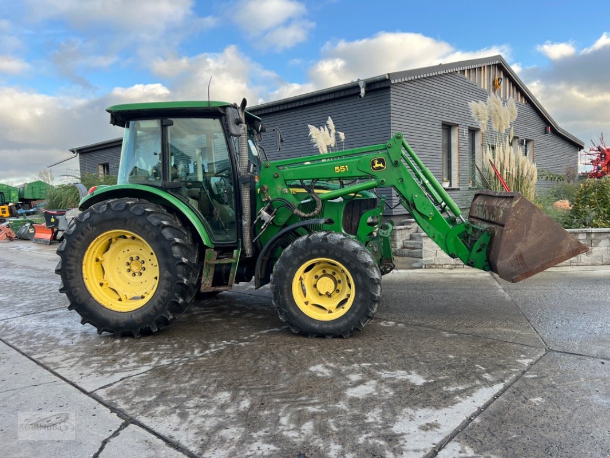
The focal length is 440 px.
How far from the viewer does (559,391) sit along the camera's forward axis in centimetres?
296

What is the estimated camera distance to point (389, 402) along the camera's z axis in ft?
9.36

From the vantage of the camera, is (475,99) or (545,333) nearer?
(545,333)

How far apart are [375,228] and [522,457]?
9.29ft

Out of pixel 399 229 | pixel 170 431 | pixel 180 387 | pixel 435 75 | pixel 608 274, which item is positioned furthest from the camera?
pixel 435 75

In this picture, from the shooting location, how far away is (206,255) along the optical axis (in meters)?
4.55

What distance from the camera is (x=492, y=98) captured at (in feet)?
33.8

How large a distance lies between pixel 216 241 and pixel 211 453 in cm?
254

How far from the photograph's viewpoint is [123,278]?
448 cm

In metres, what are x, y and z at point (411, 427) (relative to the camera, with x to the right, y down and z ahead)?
(0.61, 1.14, 2.55)

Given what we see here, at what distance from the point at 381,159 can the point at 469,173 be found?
786cm

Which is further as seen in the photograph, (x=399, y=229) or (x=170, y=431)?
(x=399, y=229)

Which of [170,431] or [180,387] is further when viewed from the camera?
[180,387]

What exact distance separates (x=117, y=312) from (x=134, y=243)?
698 mm

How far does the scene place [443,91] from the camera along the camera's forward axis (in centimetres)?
1261

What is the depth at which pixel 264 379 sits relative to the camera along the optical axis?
3246 mm

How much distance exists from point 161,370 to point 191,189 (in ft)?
6.42

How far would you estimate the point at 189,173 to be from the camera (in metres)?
4.70

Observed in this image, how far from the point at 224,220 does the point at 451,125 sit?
10292mm

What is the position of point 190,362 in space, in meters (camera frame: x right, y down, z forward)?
(-0.94, 1.09, 3.65)

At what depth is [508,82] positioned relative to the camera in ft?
52.7

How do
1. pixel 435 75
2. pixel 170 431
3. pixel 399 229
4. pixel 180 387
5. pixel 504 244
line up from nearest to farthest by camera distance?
pixel 170 431 → pixel 180 387 → pixel 504 244 → pixel 399 229 → pixel 435 75

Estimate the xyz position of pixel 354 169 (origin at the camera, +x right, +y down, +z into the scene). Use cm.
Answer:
(50, -60, 446)
